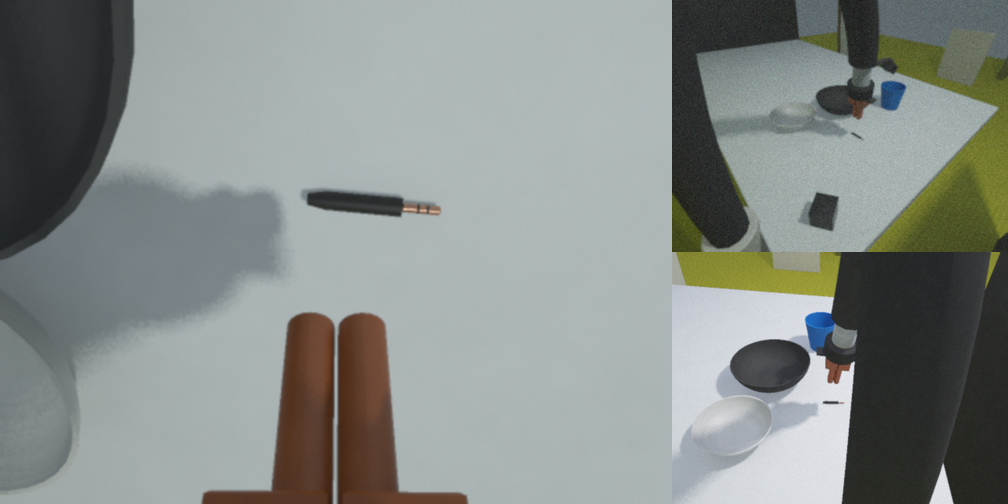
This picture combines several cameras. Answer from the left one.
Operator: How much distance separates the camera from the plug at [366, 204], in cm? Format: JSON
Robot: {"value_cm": 19.8}
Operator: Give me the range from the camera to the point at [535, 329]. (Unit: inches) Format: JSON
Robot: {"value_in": 8.9}
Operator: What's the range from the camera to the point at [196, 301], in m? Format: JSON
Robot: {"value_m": 0.243}
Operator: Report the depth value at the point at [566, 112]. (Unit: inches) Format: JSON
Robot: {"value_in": 7.0}
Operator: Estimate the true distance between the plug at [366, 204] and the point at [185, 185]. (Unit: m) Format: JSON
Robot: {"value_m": 0.072}
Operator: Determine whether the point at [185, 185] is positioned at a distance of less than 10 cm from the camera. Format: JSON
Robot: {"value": false}
